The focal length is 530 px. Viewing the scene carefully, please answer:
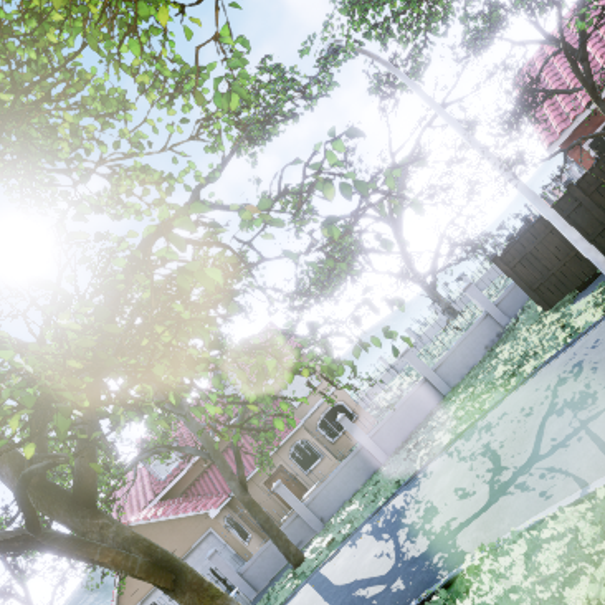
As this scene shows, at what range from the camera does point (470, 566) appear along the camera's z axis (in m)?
7.51

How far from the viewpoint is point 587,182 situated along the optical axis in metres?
15.6

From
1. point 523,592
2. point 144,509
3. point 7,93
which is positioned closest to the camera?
point 523,592

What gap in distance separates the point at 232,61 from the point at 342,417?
17.6m

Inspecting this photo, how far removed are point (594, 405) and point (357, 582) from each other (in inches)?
254

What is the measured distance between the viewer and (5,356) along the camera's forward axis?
2567mm

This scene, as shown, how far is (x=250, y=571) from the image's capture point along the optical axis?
19.3m

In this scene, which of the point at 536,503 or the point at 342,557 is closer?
the point at 536,503

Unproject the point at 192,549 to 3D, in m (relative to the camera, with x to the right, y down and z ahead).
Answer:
(-5.18, 11.72, 23.45)

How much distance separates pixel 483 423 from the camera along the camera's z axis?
1353 centimetres

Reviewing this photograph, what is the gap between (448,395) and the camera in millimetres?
19815

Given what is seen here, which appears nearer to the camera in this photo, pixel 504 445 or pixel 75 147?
pixel 75 147

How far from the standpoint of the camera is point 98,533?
6392 millimetres

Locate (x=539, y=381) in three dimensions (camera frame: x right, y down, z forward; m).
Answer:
(5.82, 2.00, 12.61)

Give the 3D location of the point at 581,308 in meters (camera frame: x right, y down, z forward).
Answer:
(7.89, 0.28, 14.87)

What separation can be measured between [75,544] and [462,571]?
567 cm

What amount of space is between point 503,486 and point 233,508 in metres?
21.2

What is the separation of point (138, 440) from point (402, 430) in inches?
660

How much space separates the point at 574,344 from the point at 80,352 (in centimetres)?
1208

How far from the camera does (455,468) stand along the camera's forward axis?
485 inches

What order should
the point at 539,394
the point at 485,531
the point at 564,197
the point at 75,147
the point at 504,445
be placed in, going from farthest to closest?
the point at 564,197
the point at 539,394
the point at 504,445
the point at 485,531
the point at 75,147

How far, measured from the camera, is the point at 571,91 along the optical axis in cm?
1276

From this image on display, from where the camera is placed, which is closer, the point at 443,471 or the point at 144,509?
the point at 443,471
